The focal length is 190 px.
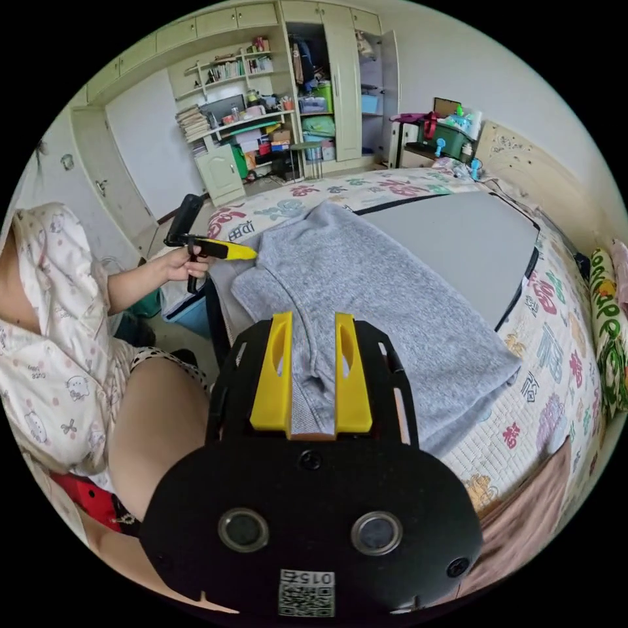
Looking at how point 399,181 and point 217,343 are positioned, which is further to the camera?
point 399,181

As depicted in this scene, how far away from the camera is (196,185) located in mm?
2919

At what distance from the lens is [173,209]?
3.02 metres

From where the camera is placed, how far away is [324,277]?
0.55 m

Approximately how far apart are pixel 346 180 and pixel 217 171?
2.82 m

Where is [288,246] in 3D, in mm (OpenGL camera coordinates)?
(-85, 286, -670)

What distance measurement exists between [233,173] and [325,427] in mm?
3974

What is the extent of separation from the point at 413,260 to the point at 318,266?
1.073ft

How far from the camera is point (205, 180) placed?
2451 mm

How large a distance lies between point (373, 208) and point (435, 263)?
0.50 meters

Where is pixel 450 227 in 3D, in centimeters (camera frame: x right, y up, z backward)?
(70.9, 48.3, -71.7)

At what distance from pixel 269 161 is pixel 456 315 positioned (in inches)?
178.86

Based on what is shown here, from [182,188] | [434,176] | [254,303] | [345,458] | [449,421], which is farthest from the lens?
[182,188]

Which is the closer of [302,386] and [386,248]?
[302,386]

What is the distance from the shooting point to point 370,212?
83.2cm

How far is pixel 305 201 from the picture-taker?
0.98 meters

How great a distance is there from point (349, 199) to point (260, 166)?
3.69m

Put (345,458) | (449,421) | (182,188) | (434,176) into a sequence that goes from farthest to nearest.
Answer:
1. (182,188)
2. (434,176)
3. (449,421)
4. (345,458)

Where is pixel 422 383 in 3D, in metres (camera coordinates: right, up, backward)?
(0.267, -0.144, -0.384)

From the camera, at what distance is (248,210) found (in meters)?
0.96

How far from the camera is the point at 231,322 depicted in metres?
0.57

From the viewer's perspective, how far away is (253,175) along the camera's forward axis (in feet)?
10.76

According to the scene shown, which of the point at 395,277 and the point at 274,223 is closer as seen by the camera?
the point at 395,277
